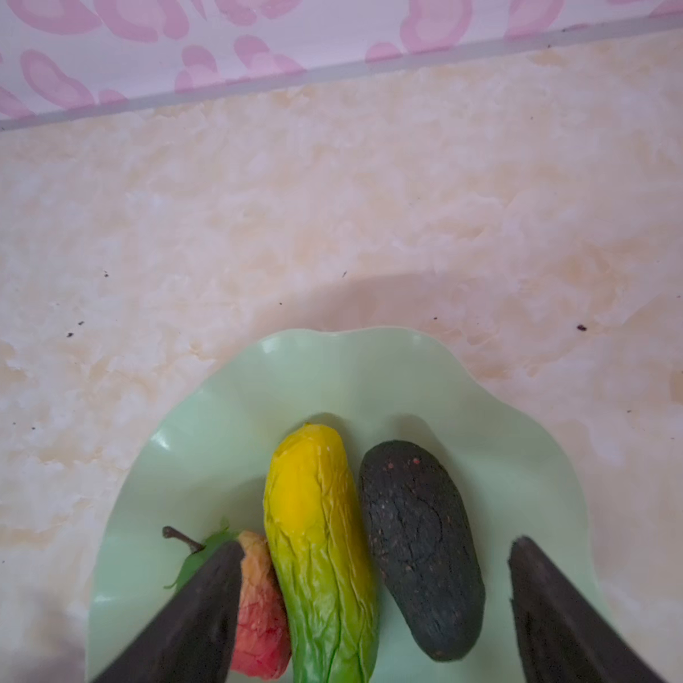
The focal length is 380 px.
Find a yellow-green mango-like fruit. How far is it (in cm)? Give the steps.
Pixel: (316, 539)
Endpoints: (274, 565), (367, 547)
Apparent size = sqrt((367 - 274)^2 + (565 - 547)^2) = 95 px
Actual size: about 4.4 cm
Distance from the camera = focal length * actual size / apparent size = 380 * 4.4 / 95 = 17.6 cm
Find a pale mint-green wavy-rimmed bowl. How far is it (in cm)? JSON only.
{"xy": [377, 382], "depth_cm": 19.7}
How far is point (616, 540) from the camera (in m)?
0.196
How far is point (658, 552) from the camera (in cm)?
19.1
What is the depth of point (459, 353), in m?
0.238
